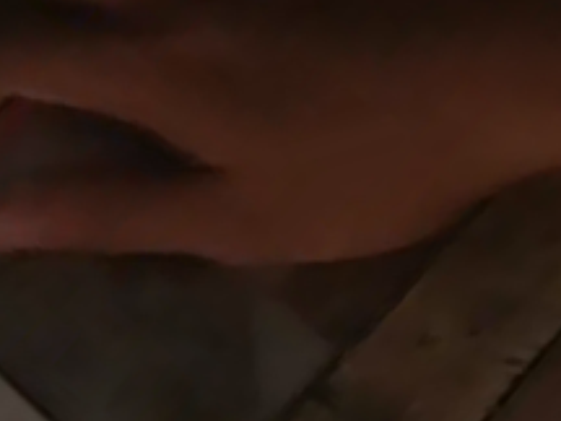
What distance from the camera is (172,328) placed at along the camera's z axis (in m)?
0.366

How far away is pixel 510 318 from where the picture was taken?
368 millimetres

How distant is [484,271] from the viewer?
373 mm

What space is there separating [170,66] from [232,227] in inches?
1.55

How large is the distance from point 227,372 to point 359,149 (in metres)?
0.062

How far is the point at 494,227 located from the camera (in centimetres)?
37.7

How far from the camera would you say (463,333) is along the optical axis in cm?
36.6

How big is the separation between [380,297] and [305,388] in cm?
2.9

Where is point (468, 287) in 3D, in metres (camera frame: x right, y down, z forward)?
(0.045, 0.018, 0.372)

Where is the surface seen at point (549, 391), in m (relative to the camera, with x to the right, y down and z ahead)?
(0.121, 0.081, 0.694)

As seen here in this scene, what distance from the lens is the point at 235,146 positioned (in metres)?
0.347

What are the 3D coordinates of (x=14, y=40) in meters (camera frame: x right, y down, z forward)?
(-0.064, -0.041, 0.374)

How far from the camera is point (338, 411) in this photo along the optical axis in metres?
0.363

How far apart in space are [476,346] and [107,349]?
0.087m

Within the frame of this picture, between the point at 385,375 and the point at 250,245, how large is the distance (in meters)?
0.045

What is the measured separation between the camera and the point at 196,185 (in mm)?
350

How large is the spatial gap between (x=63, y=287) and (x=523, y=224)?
0.369 feet

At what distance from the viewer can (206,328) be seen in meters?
0.365
